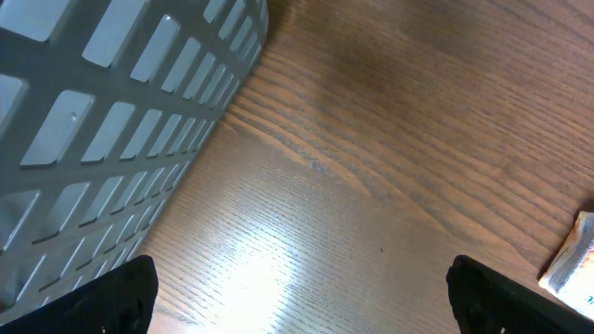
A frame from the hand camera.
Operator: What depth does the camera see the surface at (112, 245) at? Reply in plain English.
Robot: About 0.191m from the camera.
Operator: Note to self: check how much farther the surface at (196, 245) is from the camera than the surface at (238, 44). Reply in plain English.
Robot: The surface at (196, 245) sits 0.104m further back.
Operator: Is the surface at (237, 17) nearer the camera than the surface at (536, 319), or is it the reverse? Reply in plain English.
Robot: Closer: the surface at (536, 319)
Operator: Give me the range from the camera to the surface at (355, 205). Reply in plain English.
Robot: That's 0.271m.
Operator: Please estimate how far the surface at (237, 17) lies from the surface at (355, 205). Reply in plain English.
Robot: It comes to 0.180m.
